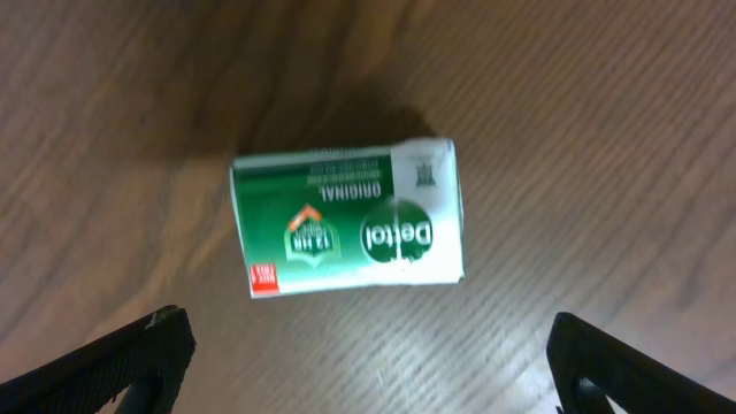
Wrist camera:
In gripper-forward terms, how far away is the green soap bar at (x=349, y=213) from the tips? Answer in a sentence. The approach-axis offset between the TCP and the green soap bar at (x=349, y=213) is 56 mm.
